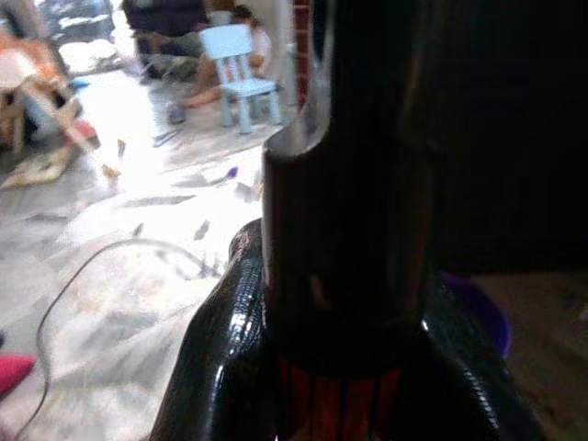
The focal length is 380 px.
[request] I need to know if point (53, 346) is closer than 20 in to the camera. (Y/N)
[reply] N.
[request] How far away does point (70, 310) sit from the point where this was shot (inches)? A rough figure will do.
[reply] Its depth is about 48 in.
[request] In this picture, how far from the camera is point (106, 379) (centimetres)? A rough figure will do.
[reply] 100 cm or so.
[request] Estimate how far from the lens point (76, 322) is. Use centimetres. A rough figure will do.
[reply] I'd estimate 118 cm.
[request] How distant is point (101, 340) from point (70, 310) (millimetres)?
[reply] Just about 201 mm.
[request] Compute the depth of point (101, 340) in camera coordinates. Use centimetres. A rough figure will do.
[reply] Its depth is about 111 cm.
